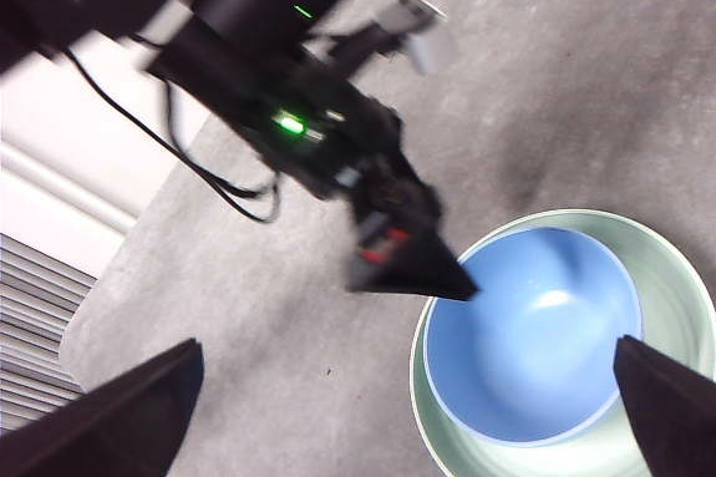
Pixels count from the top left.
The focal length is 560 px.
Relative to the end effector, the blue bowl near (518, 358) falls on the right.
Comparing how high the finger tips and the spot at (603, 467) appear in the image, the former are higher.
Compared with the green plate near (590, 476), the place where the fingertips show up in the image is higher.
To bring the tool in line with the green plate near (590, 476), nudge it right.
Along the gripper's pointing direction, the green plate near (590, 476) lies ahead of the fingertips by 15 centimetres.
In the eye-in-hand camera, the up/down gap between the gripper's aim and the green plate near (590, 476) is 18 centimetres down.
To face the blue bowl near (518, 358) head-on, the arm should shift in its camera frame down.
